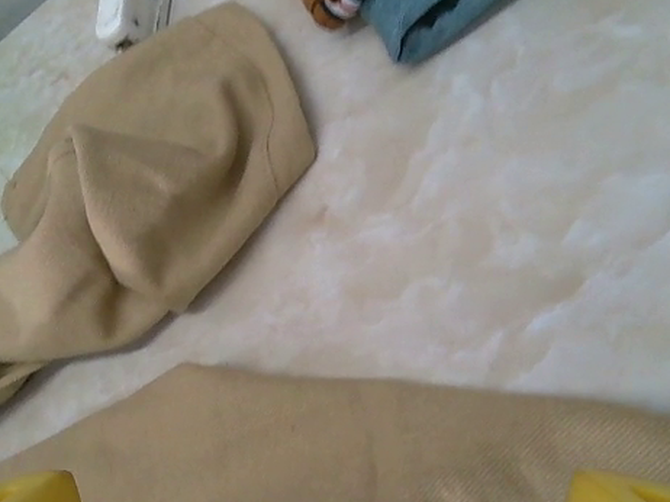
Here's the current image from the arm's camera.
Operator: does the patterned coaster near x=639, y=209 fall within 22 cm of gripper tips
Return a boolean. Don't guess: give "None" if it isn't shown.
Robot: None
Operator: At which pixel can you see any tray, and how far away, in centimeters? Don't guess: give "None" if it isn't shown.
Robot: None
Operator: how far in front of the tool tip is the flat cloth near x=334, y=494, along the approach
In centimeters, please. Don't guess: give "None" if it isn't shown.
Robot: 8.1 cm
